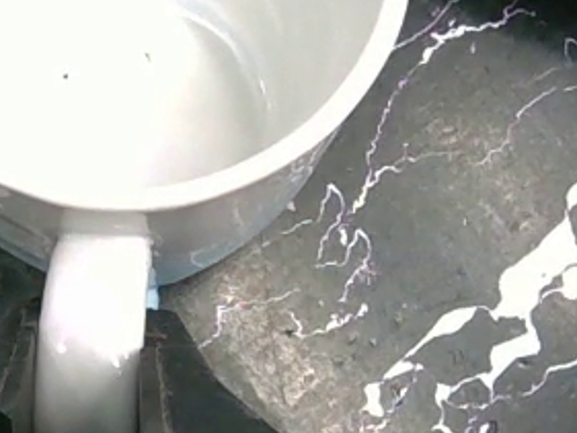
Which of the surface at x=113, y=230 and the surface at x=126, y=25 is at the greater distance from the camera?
That's the surface at x=126, y=25.
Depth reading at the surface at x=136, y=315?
I'd say 5 inches.
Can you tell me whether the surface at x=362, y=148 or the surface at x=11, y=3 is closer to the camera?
The surface at x=11, y=3 sits closer.
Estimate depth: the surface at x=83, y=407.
Maybe 5 inches.
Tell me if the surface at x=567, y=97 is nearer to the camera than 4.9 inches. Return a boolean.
False
